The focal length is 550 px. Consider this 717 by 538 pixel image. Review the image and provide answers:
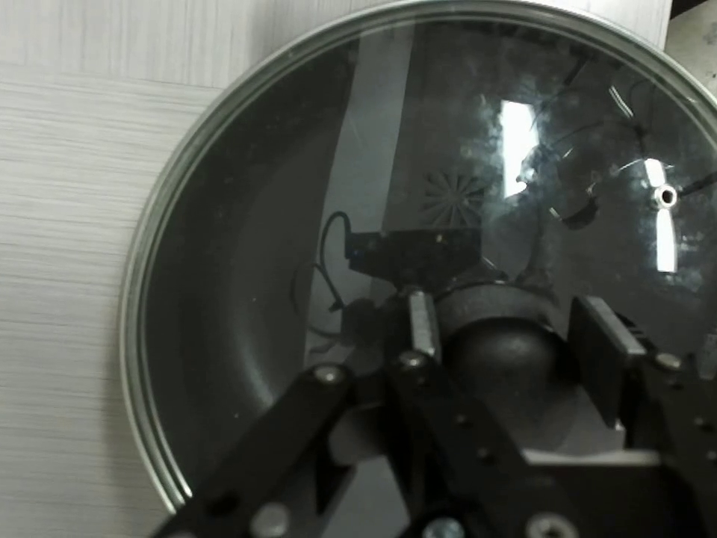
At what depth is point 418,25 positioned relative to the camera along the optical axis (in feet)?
0.683

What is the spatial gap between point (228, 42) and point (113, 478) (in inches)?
10.20

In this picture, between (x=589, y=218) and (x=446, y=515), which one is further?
(x=589, y=218)

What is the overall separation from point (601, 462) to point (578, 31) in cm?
16.8

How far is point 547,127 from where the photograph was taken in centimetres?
20.4

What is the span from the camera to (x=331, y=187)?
21.9 centimetres

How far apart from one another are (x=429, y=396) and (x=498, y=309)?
64 mm

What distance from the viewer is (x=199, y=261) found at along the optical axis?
0.227 metres

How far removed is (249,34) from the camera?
30.4 centimetres

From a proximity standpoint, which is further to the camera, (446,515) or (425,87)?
(425,87)

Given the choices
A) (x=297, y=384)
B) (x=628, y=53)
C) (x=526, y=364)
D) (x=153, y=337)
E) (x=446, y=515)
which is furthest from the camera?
(x=153, y=337)

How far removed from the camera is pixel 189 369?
0.229 m

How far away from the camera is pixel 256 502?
0.086 metres

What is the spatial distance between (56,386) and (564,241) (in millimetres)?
291

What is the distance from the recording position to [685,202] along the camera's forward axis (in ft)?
0.659

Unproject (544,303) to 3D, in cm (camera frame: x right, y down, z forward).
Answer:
(6.1, 1.1, 17.5)

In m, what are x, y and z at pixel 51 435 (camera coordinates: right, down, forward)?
(-0.176, 0.096, 0.332)

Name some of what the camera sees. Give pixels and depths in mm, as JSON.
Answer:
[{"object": "metal-ringed vent", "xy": [665, 196], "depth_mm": 201}, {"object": "lid", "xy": [429, 187], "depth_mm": 212}]
